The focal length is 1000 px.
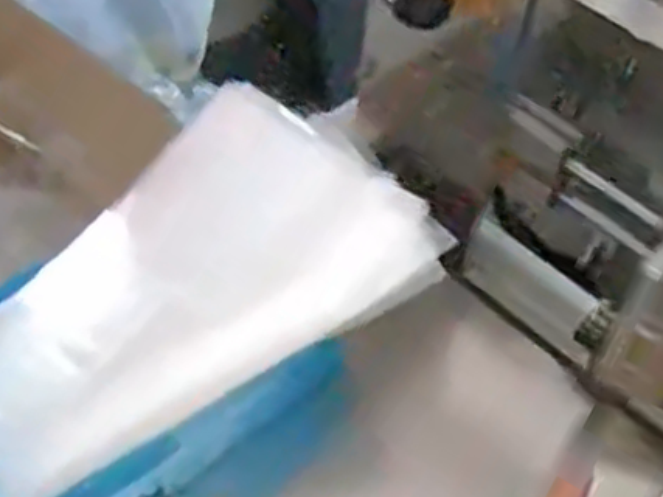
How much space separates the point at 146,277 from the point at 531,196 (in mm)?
230

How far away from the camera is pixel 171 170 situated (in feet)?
1.79

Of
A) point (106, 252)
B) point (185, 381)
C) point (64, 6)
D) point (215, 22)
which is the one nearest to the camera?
point (185, 381)

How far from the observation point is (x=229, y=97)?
54.6cm

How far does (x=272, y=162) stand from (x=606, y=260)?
20.8cm

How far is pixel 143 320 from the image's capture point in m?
0.49

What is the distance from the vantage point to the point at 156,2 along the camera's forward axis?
1484 mm

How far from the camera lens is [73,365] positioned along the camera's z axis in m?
0.49

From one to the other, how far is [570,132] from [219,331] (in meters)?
0.24

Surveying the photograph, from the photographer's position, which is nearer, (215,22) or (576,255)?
(576,255)

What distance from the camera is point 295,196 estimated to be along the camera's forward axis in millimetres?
519

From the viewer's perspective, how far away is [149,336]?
0.48m

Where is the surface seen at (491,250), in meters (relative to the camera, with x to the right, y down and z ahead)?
(0.095, 0.001, 0.590)

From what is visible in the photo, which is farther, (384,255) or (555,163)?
(555,163)

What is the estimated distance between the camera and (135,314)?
49.6cm

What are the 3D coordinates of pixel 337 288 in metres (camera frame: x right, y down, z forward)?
(0.003, 0.019, 0.489)

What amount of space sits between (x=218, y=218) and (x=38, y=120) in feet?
1.54

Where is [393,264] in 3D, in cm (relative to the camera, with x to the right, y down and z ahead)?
(3.0, 0.8, 48.6)

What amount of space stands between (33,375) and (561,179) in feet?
1.02

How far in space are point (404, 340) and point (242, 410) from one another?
10.5 centimetres

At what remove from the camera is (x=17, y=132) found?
91.5cm

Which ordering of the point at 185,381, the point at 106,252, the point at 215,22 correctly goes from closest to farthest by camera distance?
the point at 185,381, the point at 106,252, the point at 215,22

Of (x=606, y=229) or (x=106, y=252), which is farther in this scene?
(x=606, y=229)
